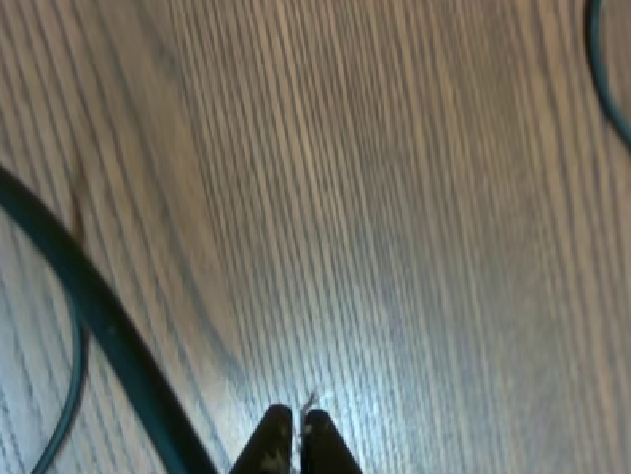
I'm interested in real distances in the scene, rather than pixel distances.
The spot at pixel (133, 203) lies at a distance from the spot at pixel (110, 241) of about 1.4 cm.
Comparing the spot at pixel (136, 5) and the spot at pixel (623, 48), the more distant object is the spot at pixel (623, 48).
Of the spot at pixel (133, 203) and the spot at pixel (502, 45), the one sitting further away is the spot at pixel (502, 45).
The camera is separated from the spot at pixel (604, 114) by 20.4 cm.
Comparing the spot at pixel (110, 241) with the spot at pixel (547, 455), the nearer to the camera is the spot at pixel (110, 241).
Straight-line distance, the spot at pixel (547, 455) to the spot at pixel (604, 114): 13.5 cm.
